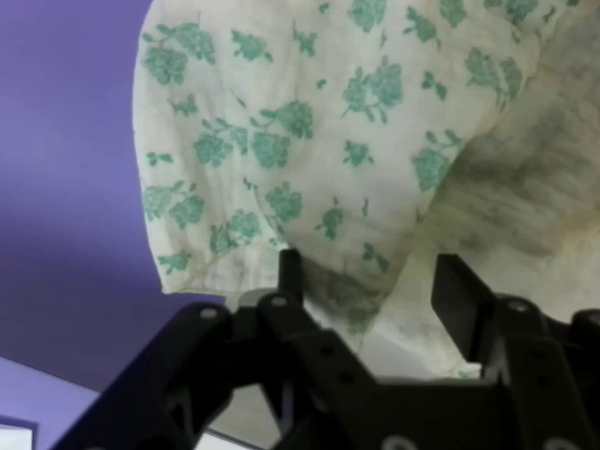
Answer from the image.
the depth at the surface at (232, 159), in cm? 18.1
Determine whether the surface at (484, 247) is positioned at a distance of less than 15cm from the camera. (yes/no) no
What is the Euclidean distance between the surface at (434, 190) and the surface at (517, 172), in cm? 7.1
